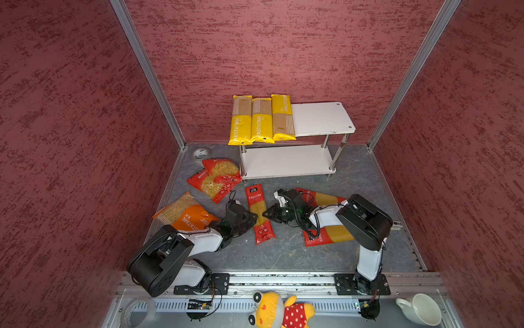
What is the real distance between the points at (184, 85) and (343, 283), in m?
1.113
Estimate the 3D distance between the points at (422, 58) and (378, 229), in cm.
80.8
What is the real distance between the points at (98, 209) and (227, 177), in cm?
48.3
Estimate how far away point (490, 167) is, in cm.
59.9
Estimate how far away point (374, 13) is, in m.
0.738
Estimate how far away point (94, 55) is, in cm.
63.8
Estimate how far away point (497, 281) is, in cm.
58.0
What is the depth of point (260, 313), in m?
0.647
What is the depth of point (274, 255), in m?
0.826
